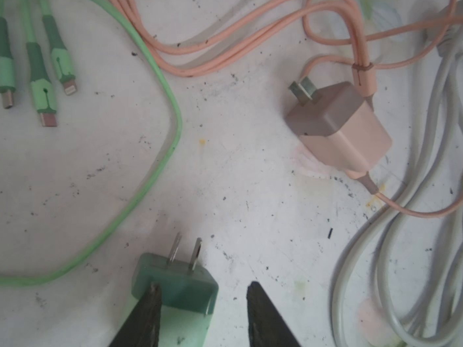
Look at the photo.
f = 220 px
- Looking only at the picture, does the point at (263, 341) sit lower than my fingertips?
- yes
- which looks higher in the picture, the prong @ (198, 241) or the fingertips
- the prong @ (198, 241)
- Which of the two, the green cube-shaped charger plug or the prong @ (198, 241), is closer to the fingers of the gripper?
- the green cube-shaped charger plug
